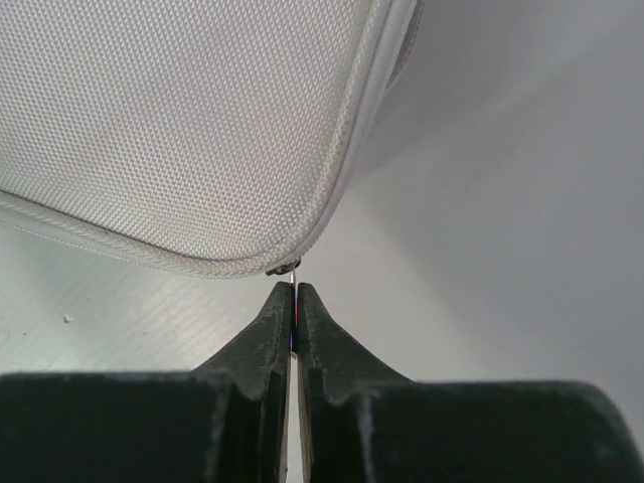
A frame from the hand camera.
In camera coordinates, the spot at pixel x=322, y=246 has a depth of 22.3 cm.
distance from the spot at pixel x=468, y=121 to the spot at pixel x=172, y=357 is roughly 19.7 cm
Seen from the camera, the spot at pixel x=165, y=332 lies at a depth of 23.2 cm.
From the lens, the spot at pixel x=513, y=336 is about 22.3 cm away.
